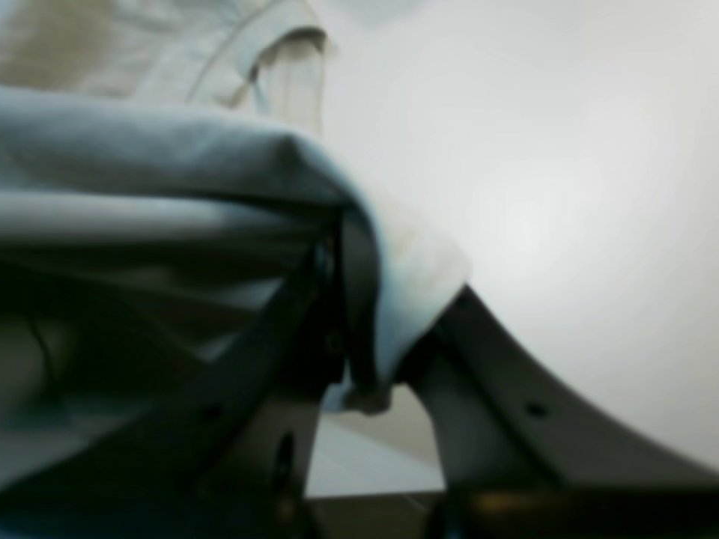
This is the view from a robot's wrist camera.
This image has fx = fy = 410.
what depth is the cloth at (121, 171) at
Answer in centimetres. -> Around 14.5 cm
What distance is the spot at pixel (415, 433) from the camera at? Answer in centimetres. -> Around 21.4 cm
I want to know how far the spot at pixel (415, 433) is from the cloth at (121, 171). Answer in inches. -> Around 7.0 in
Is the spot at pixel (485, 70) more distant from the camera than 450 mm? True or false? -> False
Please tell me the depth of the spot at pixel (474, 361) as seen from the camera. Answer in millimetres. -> Around 68 mm
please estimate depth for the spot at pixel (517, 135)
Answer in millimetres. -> Around 236 mm
